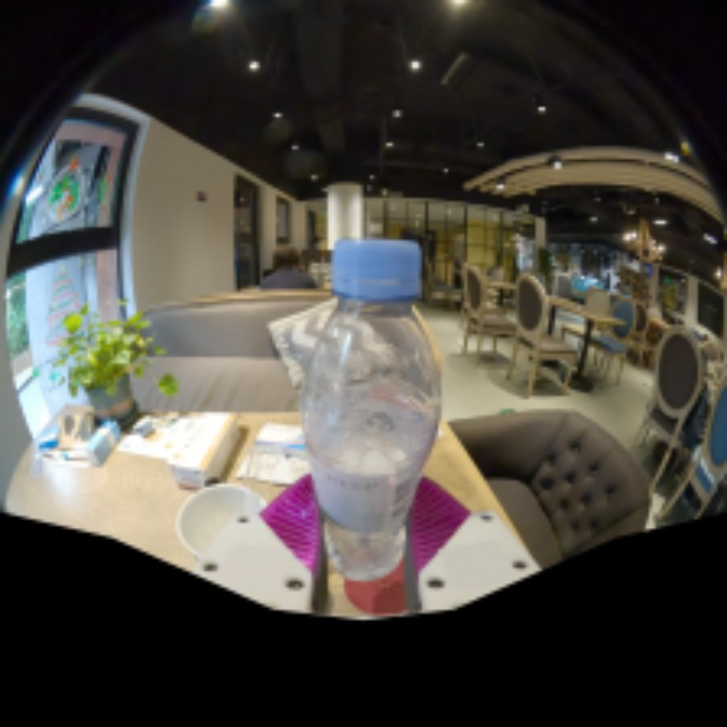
[request] How far is pixel (433, 254) from me, looking through this camera? A rough figure will do.
[reply] 6.0 m
[request] Checking: how far is pixel (501, 352) from my camera right now? A rough figure will do.
[reply] 3.2 m
[request] does pixel (511, 245) exceed 4 m in distance from the camera
Reply YES or NO.
[reply] YES
